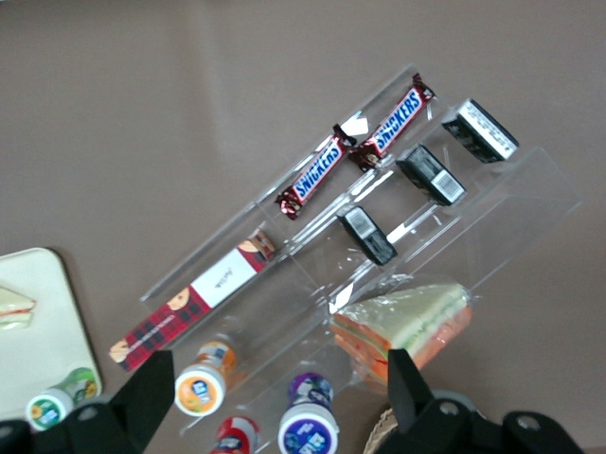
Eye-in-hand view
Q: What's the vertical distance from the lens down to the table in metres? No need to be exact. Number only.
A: 0.54
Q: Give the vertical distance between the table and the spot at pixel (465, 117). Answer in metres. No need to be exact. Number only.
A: 0.14
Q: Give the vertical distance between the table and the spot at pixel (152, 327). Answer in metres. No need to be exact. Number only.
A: 0.11
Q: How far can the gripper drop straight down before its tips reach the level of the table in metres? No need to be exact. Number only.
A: 0.39
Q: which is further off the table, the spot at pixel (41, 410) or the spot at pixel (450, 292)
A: spot at pixel (450, 292)
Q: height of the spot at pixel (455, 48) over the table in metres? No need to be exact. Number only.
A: 0.00
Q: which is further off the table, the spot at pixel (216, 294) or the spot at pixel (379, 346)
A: spot at pixel (379, 346)
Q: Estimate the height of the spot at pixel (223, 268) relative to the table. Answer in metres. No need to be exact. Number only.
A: 0.11
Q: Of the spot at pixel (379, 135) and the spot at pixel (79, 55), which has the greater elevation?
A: spot at pixel (379, 135)
